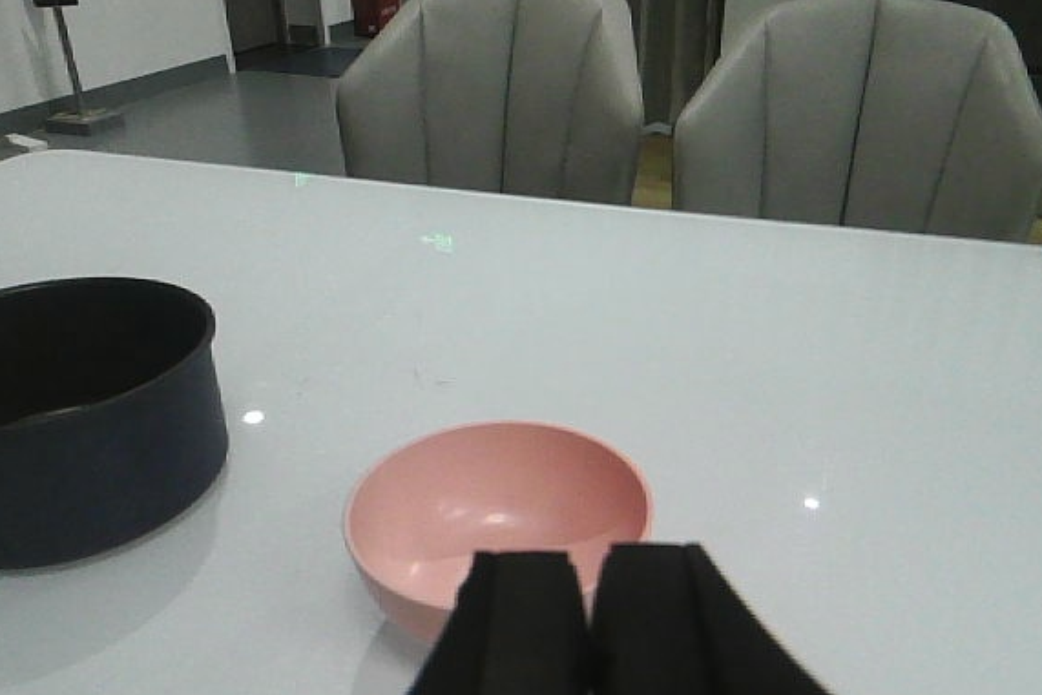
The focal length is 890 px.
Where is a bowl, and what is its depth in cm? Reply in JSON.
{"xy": [506, 486], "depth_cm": 44.9}
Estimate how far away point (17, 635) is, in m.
0.40
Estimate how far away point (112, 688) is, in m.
0.38
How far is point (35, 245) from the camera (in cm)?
82.6
